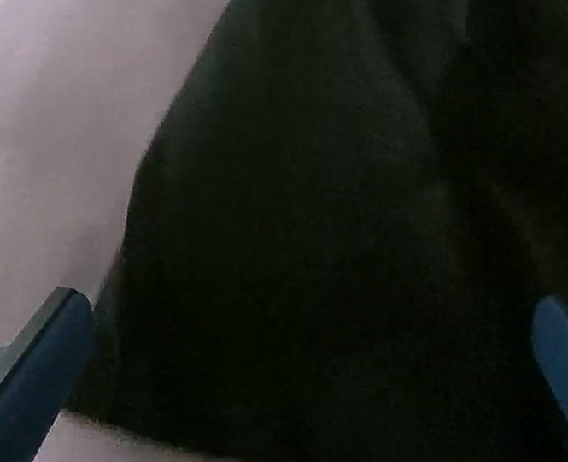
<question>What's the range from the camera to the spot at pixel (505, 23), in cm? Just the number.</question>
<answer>17.3</answer>
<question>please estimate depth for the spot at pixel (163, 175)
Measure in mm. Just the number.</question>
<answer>160</answer>
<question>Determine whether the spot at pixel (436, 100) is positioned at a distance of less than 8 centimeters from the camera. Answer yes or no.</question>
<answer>No</answer>
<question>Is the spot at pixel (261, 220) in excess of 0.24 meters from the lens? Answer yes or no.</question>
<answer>No</answer>
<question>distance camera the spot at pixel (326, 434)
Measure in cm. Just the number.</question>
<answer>14.9</answer>
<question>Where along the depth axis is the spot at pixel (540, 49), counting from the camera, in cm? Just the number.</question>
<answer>16.6</answer>
